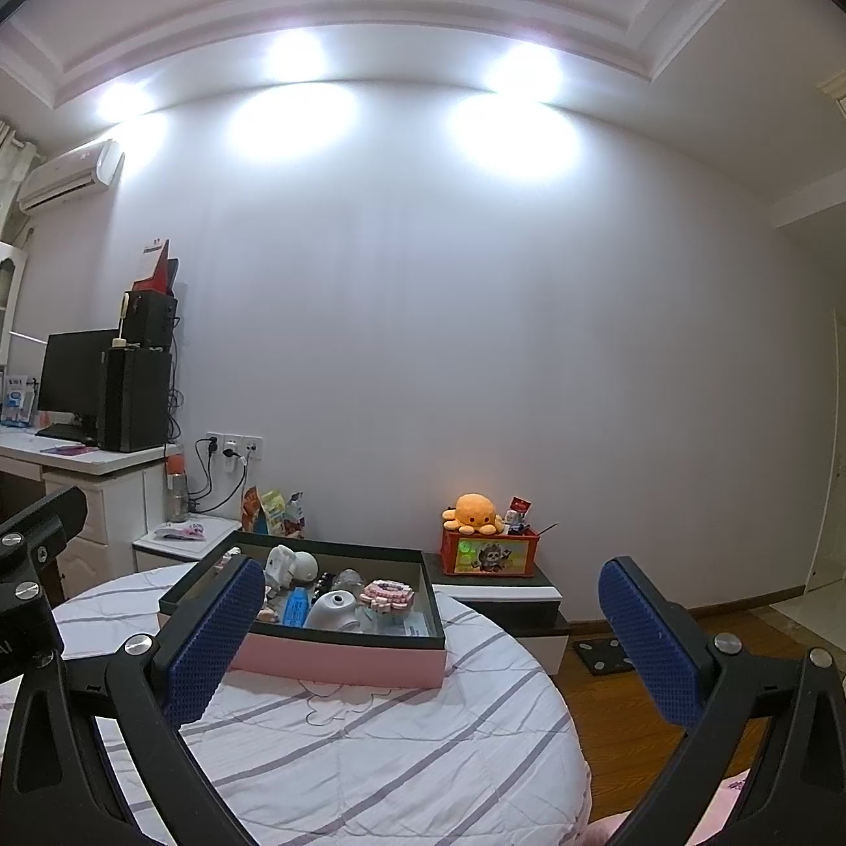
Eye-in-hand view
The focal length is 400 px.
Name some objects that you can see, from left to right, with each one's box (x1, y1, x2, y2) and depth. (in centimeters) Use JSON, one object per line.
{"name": "black computer tower", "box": [98, 346, 171, 452], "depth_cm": 112.3}
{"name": "pink cardboard box", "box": [158, 532, 446, 689], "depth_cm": 31.8}
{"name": "blue bottle", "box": [282, 586, 310, 627], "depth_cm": 42.0}
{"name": "pink beaded bracelet", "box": [359, 580, 415, 614], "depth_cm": 39.6}
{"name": "red storage box", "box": [441, 528, 539, 578], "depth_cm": 135.2}
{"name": "orange octopus plush toy", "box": [443, 493, 504, 535], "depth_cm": 134.4}

